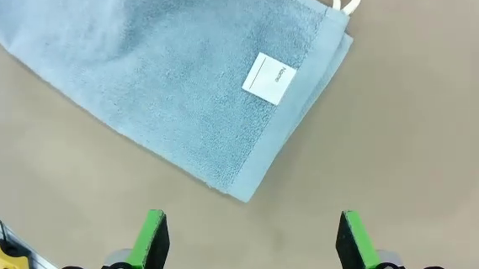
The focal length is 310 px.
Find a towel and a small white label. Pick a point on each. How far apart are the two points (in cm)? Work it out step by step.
Towel: pixel (202, 58), depth ≈ 23.2 cm
Small white label: pixel (269, 76), depth ≈ 23.5 cm
Offset in the image plane ≈ 5.4 cm
Depth offset = 23.5 - 23.2 = 0.3 cm
Total distance = √(offset in the image plane² + depth offset²) = √(5.4² + 0.3²) = 5.4 cm
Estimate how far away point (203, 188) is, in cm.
26.2
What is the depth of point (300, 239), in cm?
27.6
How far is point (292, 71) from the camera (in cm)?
23.3
